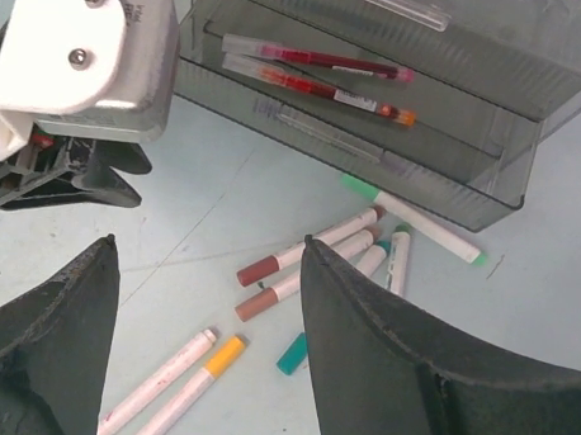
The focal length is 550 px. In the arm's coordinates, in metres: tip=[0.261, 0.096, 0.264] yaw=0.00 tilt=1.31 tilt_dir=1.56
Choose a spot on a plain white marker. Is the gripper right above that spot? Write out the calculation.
Plain white marker: pixel (114, 420)
Spot straight below the gripper: (198, 356)
Error right in the image: about -0.054 m
Error up in the image: about -0.041 m
Image right, in the arm's axes = (cos(yaw), sin(yaw)) = (cos(0.00), sin(0.00)) = (1.000, 0.000)
Image up, in the arm's axes = (-sin(yaw), cos(yaw)) = (0.000, 1.000)
Move = error right * image right + error up * image up = -0.054 * (1.000, 0.000) + (-0.041) * (0.000, 1.000) = (-0.054, -0.041) m
Goal = tip + move = (0.261, 0.096) + (-0.054, -0.041) = (0.207, 0.055) m
Distance to move = sqrt((-0.054)^2 + (-0.041)^2) = 0.068 m
Lined up (within 0.02 m)? 0.068 >= 0.02, so no
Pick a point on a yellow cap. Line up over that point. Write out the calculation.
Yellow cap: pixel (231, 350)
Spot straight below the gripper: (198, 356)
Error right in the image: about 0.023 m
Error up in the image: about 0.004 m
Image right, in the arm's axes = (cos(yaw), sin(yaw)) = (cos(0.00), sin(0.00)) = (1.000, 0.000)
Image up, in the arm's axes = (-sin(yaw), cos(yaw)) = (0.000, 1.000)
Move = error right * image right + error up * image up = 0.023 * (1.000, 0.000) + 0.004 * (0.000, 1.000) = (0.023, 0.004) m
Goal = tip + move = (0.261, 0.096) + (0.023, 0.004) = (0.284, 0.100) m
Distance to move = sqrt(0.023^2 + 0.004^2) = 0.023 m
Lined up to begin with (within 0.02 m)? 0.023 >= 0.02, so no
